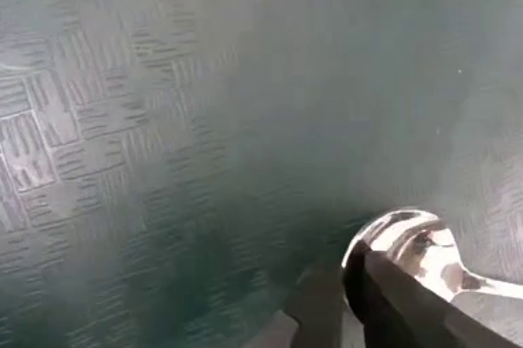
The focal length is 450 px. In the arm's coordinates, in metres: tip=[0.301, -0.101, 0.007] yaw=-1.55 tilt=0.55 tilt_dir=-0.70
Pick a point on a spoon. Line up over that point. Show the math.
Spoon: at (407, 233)
Where the gripper would land: (317, 265)
Gap right in the image ≈ 0.024 m
Gap up in the image ≈ 0.008 m
Image right, in the arm's axes = (cos(yaw), sin(yaw)) = (cos(-1.55), sin(-1.55)) = (0.021, -1.000)
Image up, in the arm's axes = (-sin(yaw), cos(yaw)) = (1.000, 0.021)
Move = gap right * image right + gap up * image up = 0.024 * (0.021, -1.000) + 0.008 * (1.000, 0.021) = (0.009, -0.024) m
New position = tip + move = (0.301, -0.101) + (0.009, -0.024) = (0.310, -0.125) m
Distance to move = sqrt(0.009^2 + (-0.024)^2) = 0.026 m
Lined up to begin with (within 0.02 m)? 0.026 >= 0.02, so no
